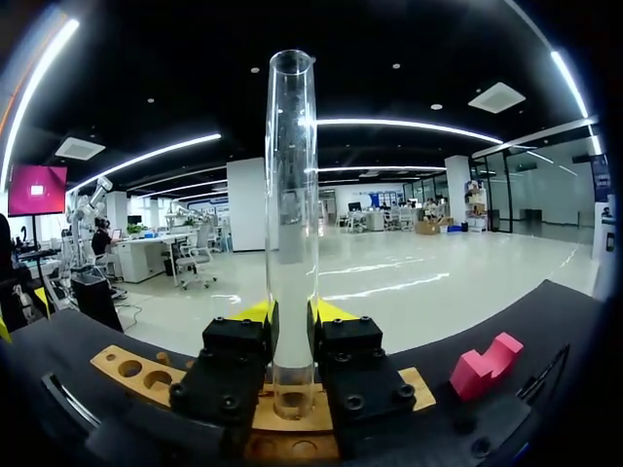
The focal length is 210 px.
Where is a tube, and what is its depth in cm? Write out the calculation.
Pixel: (290, 112)
Opposite edges: (267, 234), (317, 234)
Apparent span = 317 − 267 = 50 px
True span ≈ 2.1 cm
Depth = focal length × true span / apparent span = 210 × 2.1 / 50 = 8.8 cm
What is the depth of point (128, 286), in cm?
231.9
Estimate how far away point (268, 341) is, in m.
0.081
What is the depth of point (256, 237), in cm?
480.4
